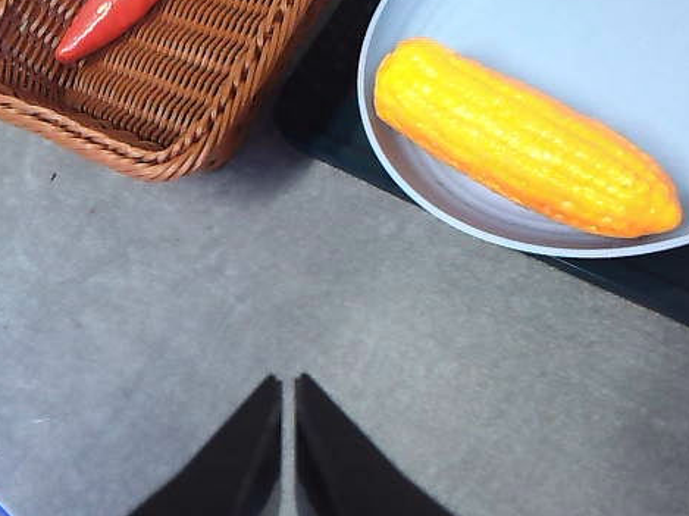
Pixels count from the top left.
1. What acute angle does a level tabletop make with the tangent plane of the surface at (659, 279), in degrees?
3°.
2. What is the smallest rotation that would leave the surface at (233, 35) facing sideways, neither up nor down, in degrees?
89°.
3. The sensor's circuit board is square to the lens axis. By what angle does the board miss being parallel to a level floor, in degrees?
26°.
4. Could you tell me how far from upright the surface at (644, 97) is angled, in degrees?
88°.
